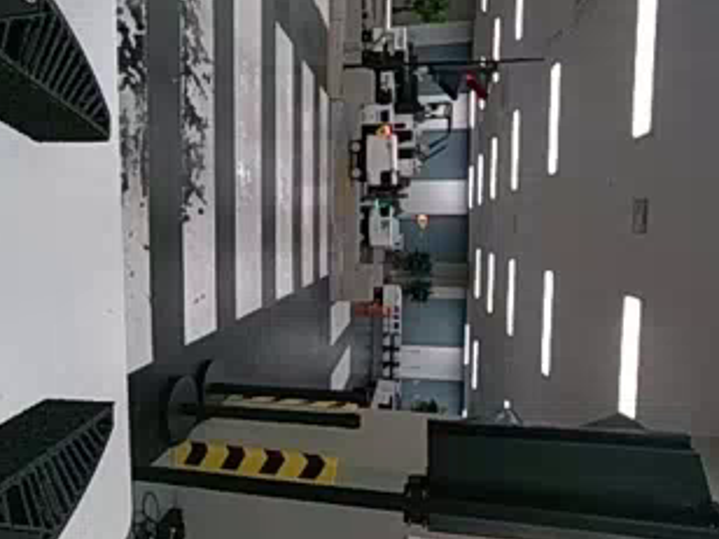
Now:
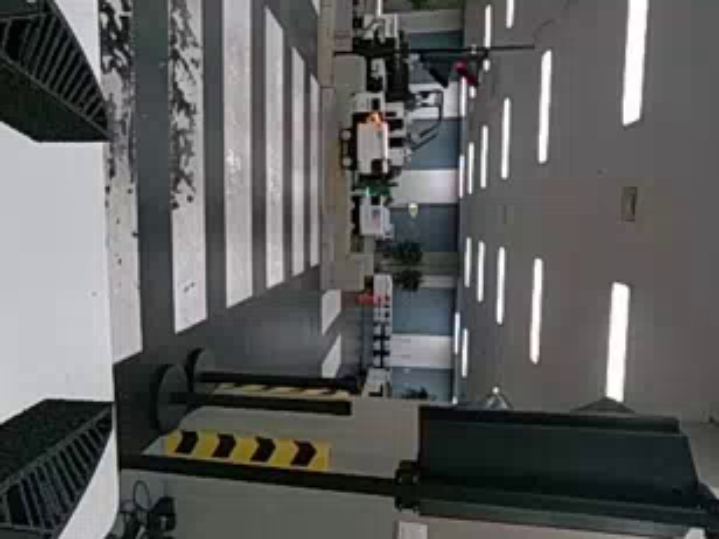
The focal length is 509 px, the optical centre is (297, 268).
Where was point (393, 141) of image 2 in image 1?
[402, 152]
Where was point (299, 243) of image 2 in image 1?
[309, 254]
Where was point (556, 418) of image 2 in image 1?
[566, 434]
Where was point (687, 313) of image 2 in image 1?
[700, 327]
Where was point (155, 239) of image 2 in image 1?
[165, 249]
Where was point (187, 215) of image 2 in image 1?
[198, 227]
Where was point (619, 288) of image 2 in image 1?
[631, 301]
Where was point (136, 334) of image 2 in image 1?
[147, 345]
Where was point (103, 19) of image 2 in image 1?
[119, 38]
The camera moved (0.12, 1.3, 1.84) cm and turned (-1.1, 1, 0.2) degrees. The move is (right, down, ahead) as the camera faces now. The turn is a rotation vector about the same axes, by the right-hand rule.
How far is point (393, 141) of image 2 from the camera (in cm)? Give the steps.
In image 1: (402, 152)
Lens distortion: small
Corrected for the turn = (402, 152) rotated by (1.1, -1, -0.2) degrees = (393, 142)
Parallax in y = 142 - 141 = 1 px, too small to triangulate
Depth by eye ≈ 969.8 cm
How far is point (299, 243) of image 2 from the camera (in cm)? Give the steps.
In image 1: (309, 254)
Lens distortion: small
Corrected for the turn = (309, 254) rotated by (1.1, -1, -0.2) degrees = (300, 244)
Parallax in x = 300 - 299 = 1 px, too small to triangulate
Depth by eye ≈ 538.3 cm
